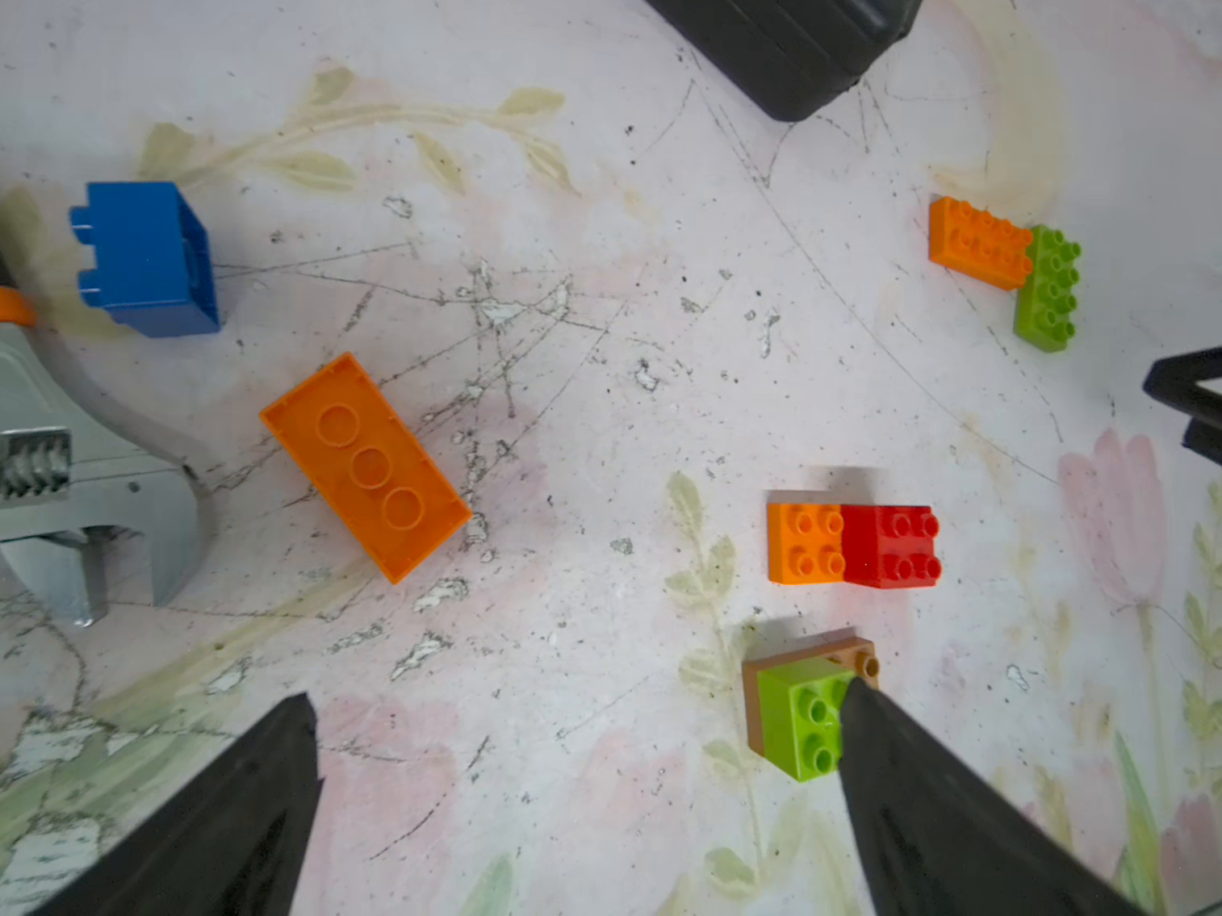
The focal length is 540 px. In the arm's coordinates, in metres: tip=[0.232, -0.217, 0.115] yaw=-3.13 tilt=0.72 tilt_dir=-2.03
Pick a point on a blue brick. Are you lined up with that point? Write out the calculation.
Blue brick: pixel (149, 282)
Where the gripper would land if lowered vertically: (473, 618)
Offset right in the image ≈ -0.092 m
Offset up in the image ≈ 0.089 m
Image right, in the arm's axes = (cos(yaw), sin(yaw)) = (cos(-3.13), sin(-3.13)) = (-1.000, -0.012)
Image up, in the arm's axes = (-sin(yaw), cos(yaw)) = (0.012, -1.000)
Move = offset right × image right + offset up × image up = -0.092 × (-1.000, -0.012) + 0.089 × (0.012, -1.000) = (0.093, -0.088) m
New position = tip + move = (0.232, -0.217) + (0.093, -0.088) = (0.325, -0.305) m
Distance to move = √(0.093² + (-0.088)²) = 0.128 m
Lined up (within 0.02 m)? 0.128 ≥ 0.02, so no
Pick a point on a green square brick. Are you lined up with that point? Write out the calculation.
Green square brick: pixel (1042, 319)
Where the gripper would land if lowered vertically: (473, 618)
Offset right in the image ≈ 0.306 m
Offset up in the image ≈ 0.132 m
Image right, in the arm's axes = (cos(yaw), sin(yaw)) = (cos(-3.13), sin(-3.13)) = (-1.000, -0.012)
Image up, in the arm's axes = (-sin(yaw), cos(yaw)) = (0.012, -1.000)
Move = offset right × image right + offset up × image up = 0.306 × (-1.000, -0.012) + 0.132 × (0.012, -1.000) = (-0.304, -0.136) m
New position = tip + move = (0.232, -0.217) + (-0.304, -0.136) = (-0.072, -0.353) m
Distance to move = √((-0.304)² + (-0.136)²) = 0.333 m
Lined up (within 0.02 m)? 0.333 ≥ 0.02, so no
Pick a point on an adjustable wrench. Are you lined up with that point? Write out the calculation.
Adjustable wrench: pixel (52, 477)
Where the gripper would land if lowered vertically: (473, 618)
Offset right in the image ≈ -0.116 m
Offset up in the image ≈ 0.043 m
Image right, in the arm's axes = (cos(yaw), sin(yaw)) = (cos(-3.13), sin(-3.13)) = (-1.000, -0.012)
Image up, in the arm's axes = (-sin(yaw), cos(yaw)) = (0.012, -1.000)
Move = offset right × image right + offset up × image up = -0.116 × (-1.000, -0.012) + 0.043 × (0.012, -1.000) = (0.117, -0.042) m
New position = tip + move = (0.232, -0.217) + (0.117, -0.042) = (0.349, -0.259) m
Distance to move = √(0.117² + (-0.042)²) = 0.124 m
Lined up (within 0.02 m)? 0.124 ≥ 0.02, so no
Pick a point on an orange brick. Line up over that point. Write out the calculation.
Orange brick: pixel (332, 420)
Where the gripper would land if lowered vertically: (473, 618)
Offset right in the image ≈ -0.048 m
Offset up in the image ≈ 0.061 m
Image right, in the arm's axes = (cos(yaw), sin(yaw)) = (cos(-3.13), sin(-3.13)) = (-1.000, -0.012)
Image up, in the arm's axes = (-sin(yaw), cos(yaw)) = (0.012, -1.000)
Move = offset right × image right + offset up × image up = -0.048 × (-1.000, -0.012) + 0.061 × (0.012, -1.000) = (0.049, -0.060) m
New position = tip + move = (0.232, -0.217) + (0.049, -0.060) = (0.281, -0.277) m
Distance to move = √(0.049² + (-0.060)²) = 0.077 m
Lined up already (within 0.02 m)? 0.077 ≥ 0.02, so no
